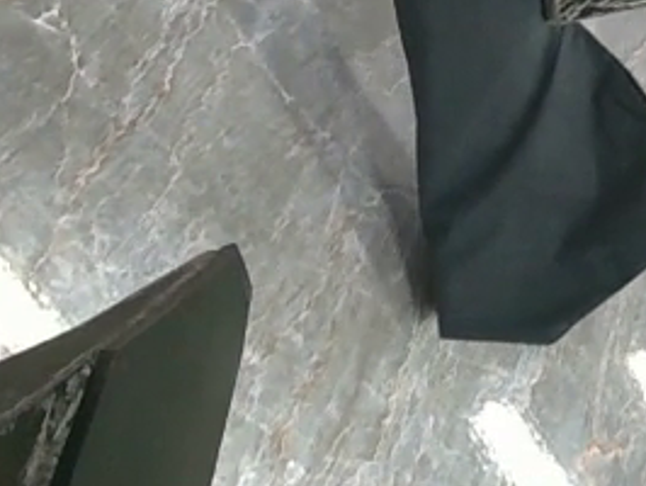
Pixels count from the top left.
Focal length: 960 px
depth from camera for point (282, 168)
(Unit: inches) Looks like 11.7 inches.
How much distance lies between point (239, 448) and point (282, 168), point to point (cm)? ~8.2 centimetres
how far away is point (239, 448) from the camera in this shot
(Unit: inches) Close to 11.1 inches.
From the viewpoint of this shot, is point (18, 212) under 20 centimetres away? No.
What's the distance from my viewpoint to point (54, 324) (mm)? Depth: 254 millimetres.
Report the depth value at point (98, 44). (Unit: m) Maybe 0.264 metres.
